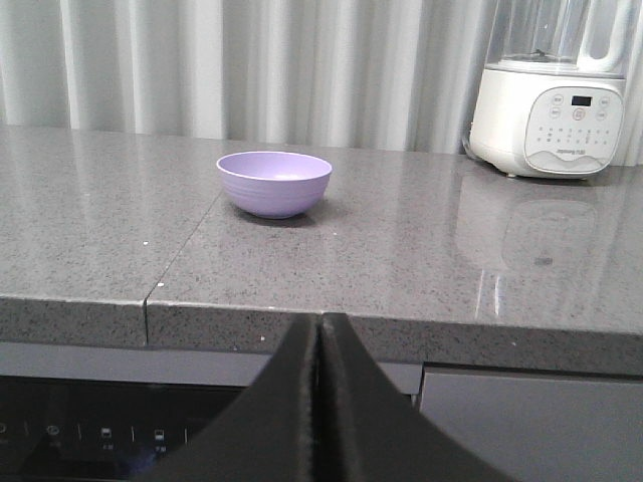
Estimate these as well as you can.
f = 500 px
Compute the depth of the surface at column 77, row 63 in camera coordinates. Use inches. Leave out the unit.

37.7

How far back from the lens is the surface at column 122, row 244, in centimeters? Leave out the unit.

48.9

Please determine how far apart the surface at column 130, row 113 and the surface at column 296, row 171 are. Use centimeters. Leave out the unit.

54.1

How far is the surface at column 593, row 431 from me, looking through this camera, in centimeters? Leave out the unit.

44.5

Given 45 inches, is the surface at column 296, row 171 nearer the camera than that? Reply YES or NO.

YES

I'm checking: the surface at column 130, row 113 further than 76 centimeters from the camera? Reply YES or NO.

YES

